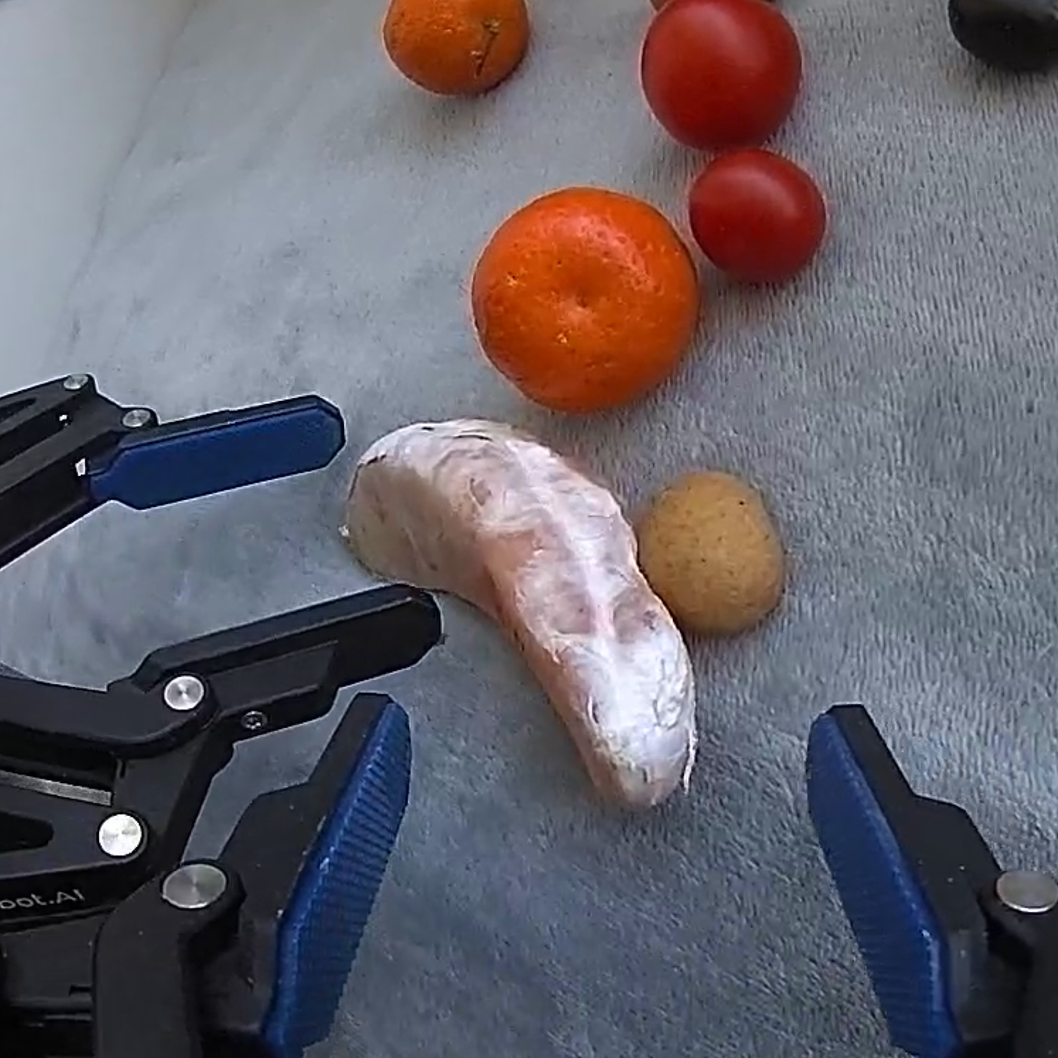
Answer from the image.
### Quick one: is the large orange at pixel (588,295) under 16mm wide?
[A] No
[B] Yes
A

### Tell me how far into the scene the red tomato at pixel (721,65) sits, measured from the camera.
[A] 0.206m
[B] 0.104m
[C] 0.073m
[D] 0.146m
D

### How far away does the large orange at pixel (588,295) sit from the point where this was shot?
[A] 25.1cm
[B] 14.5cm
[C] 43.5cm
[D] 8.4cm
B

